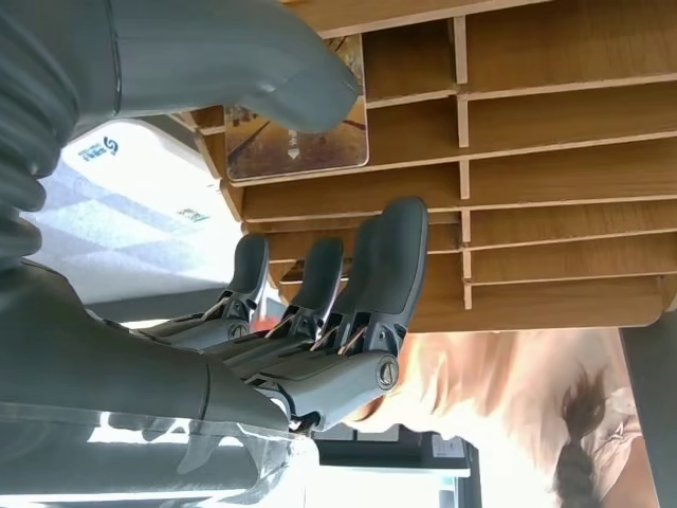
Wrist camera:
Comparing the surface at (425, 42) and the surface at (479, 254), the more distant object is the surface at (479, 254).
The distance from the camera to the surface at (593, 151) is 18.3 cm.
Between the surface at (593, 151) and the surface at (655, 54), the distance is 4.8 cm.
